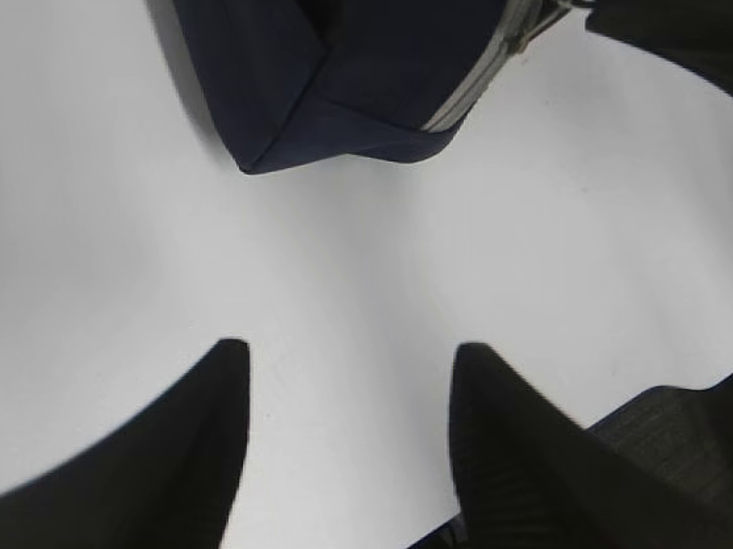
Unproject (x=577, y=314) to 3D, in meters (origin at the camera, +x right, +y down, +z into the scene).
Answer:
(0.142, 0.027, 0.443)

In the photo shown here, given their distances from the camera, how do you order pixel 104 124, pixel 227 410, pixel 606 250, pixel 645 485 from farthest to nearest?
pixel 606 250
pixel 104 124
pixel 227 410
pixel 645 485

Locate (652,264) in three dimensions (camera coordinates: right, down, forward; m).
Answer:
(0.205, -0.007, 0.475)

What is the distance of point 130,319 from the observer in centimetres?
33.0

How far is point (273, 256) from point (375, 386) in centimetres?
9.6

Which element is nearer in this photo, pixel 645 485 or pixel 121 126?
pixel 645 485

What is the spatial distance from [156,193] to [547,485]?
30.5 centimetres

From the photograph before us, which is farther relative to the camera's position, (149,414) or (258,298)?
(258,298)

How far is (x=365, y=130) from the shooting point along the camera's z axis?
0.276 meters

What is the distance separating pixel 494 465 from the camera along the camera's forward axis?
0.099 m

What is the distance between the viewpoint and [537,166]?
447mm

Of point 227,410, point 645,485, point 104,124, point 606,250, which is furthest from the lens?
point 606,250

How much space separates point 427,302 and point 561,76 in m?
0.202

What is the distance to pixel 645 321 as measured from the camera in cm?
46.5

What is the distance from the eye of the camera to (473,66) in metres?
0.235

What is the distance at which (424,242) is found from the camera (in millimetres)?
404

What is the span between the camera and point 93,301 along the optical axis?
324 mm

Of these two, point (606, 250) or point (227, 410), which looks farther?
point (606, 250)

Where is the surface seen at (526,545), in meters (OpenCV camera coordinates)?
(0.020, 0.035, 0.085)

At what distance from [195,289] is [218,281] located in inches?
0.53

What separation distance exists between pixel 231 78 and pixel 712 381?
1.307ft

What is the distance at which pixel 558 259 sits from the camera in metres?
0.443

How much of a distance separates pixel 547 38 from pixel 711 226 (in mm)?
191
